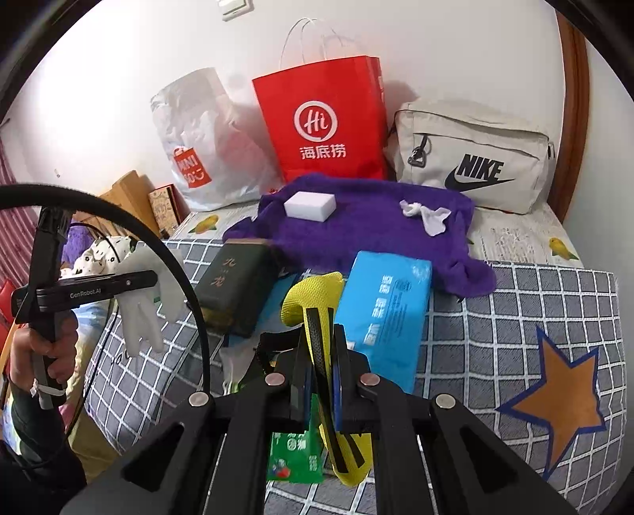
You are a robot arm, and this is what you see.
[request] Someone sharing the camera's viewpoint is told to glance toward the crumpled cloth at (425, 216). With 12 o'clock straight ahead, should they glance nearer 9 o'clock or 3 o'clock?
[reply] 3 o'clock
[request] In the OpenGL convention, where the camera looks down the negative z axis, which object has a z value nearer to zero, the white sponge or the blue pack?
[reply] the blue pack
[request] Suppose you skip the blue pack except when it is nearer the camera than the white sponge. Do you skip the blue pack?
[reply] no
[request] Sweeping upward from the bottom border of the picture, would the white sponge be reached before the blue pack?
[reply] no
